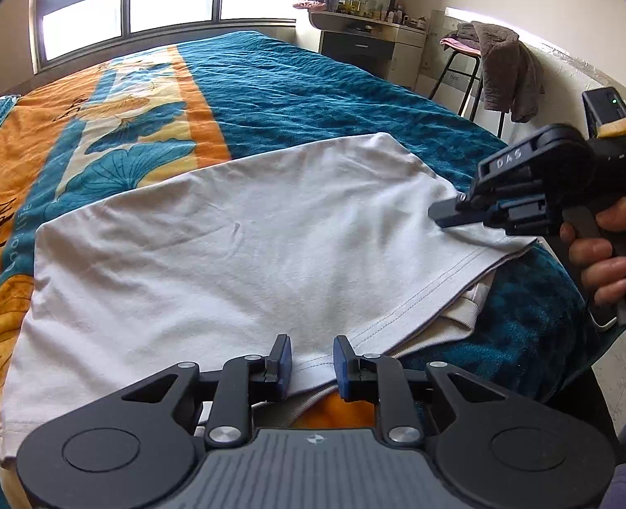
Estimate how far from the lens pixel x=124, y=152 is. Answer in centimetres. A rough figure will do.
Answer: 36 cm
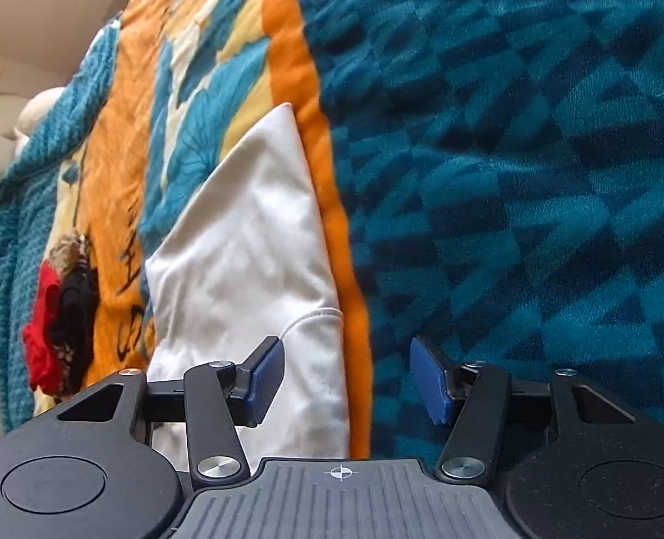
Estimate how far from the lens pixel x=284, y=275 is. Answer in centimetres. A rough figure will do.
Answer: 23 cm
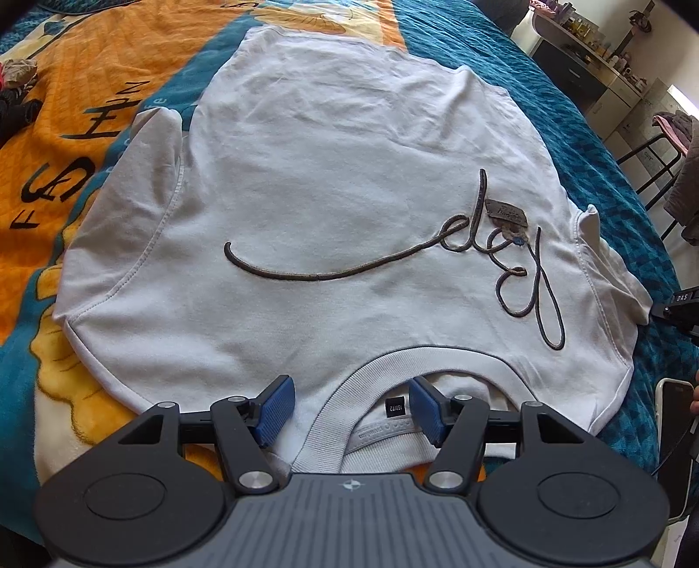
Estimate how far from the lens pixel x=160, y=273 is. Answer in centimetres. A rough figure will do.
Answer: 17 cm
